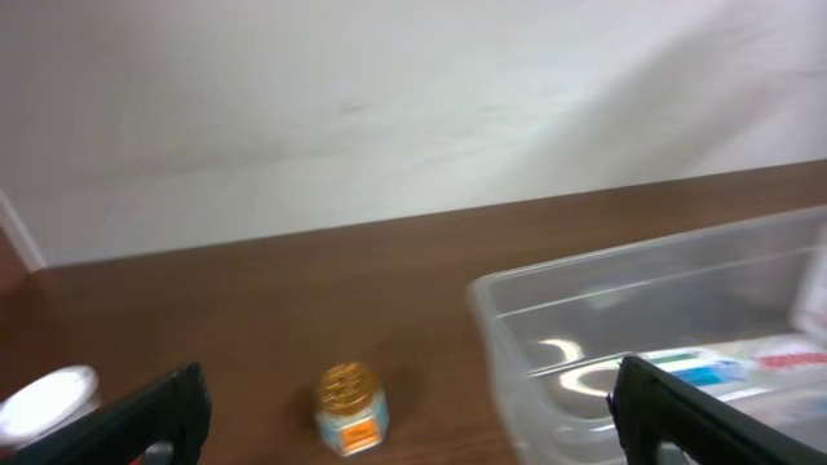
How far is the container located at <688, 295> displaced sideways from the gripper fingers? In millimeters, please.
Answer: Right by 213mm
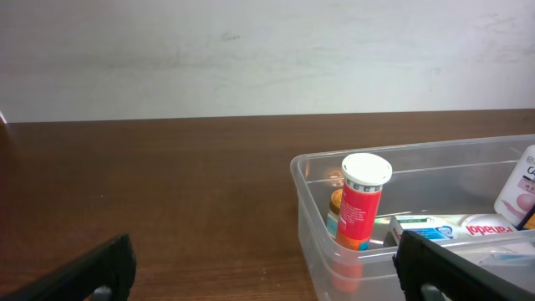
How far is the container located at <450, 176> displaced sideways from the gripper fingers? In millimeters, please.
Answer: Right by 219mm
